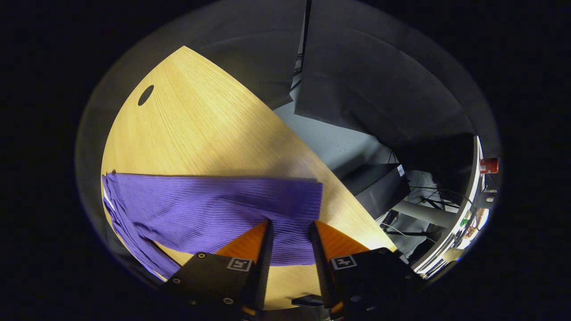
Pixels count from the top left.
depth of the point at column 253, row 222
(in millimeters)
Close to 121 millimeters.

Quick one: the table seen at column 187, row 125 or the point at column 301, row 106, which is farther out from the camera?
The point at column 301, row 106 sits farther back.

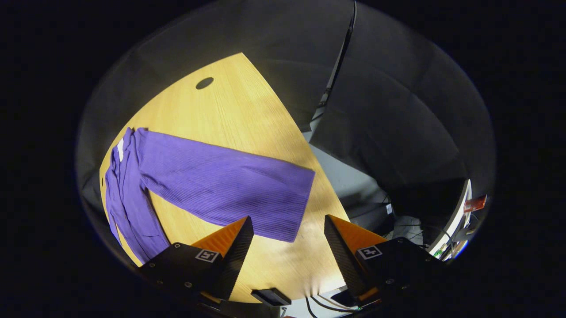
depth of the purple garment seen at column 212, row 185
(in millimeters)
Close to 192 millimeters.

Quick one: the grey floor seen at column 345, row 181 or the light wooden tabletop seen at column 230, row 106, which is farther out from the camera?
The grey floor sits farther back.

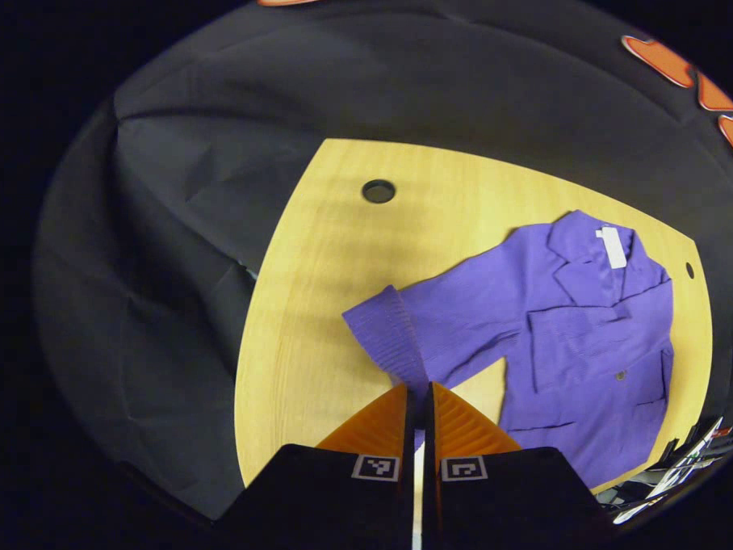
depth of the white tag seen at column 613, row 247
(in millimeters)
Close to 337 millimeters.

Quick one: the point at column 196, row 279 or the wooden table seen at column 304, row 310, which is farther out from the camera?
The point at column 196, row 279 sits farther back.

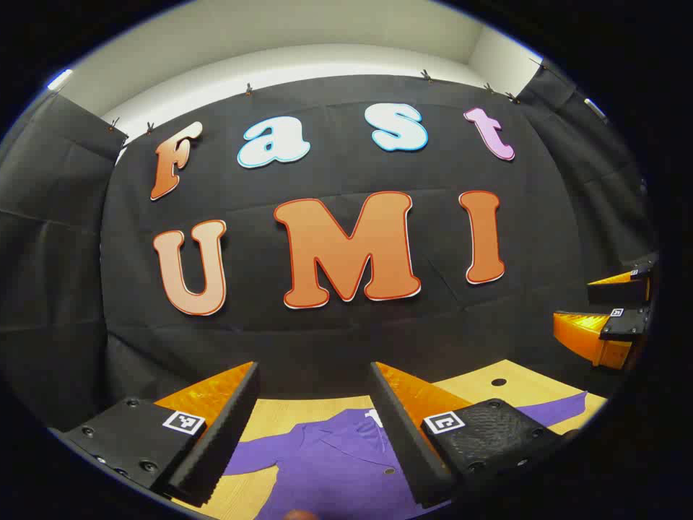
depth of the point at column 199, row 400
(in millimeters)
Close to 76 millimeters.

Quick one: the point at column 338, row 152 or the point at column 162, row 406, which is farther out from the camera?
The point at column 338, row 152 sits farther back.

